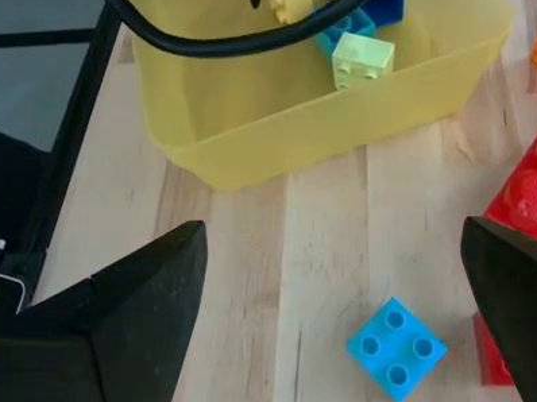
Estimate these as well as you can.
[request] On the screen, to get to the blue brick near (397,347), which vertical direction does the yellow tray near (319,104) need to take?
[reply] down
[request] In this photo, is the blue brick near (397,347) on the left or the right side of the gripper?
[reply] right
[request] Would advancing the gripper 20 cm along its pointing direction carry the fingertips beyond the point level with the yellow tray near (319,104)? True or false?
[reply] true
